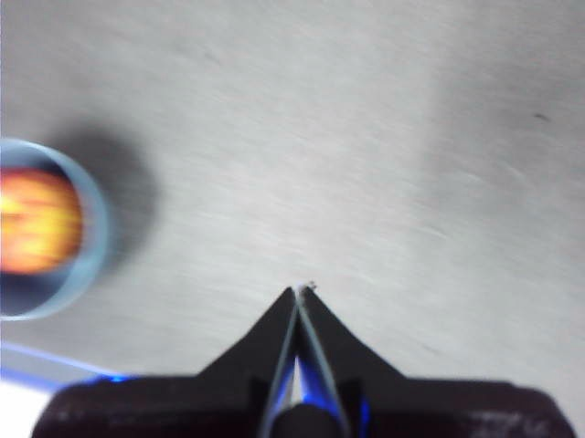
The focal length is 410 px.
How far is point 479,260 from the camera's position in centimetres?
30.3

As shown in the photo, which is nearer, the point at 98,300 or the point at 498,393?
the point at 498,393

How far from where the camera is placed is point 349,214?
0.314 m

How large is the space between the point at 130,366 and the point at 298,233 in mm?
168

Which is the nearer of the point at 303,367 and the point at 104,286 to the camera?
the point at 303,367

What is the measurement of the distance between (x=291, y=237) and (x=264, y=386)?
246mm

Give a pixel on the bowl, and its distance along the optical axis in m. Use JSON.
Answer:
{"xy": [86, 229], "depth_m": 0.292}

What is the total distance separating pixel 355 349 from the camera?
0.091m

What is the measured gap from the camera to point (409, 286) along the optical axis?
0.307 meters

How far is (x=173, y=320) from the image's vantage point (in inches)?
12.69

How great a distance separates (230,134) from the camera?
0.326 m

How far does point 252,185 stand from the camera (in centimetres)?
32.2

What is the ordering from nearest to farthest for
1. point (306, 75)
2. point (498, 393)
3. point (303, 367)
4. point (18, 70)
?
1. point (498, 393)
2. point (303, 367)
3. point (306, 75)
4. point (18, 70)

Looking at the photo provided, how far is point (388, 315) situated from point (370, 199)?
0.088 metres

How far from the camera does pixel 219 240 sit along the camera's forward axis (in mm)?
323

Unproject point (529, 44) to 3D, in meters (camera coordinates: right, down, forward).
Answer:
(0.171, -0.130, 0.308)

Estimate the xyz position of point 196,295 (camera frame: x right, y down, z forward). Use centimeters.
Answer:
(-8.0, 6.1, 32.2)

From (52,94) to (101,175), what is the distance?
0.081 meters
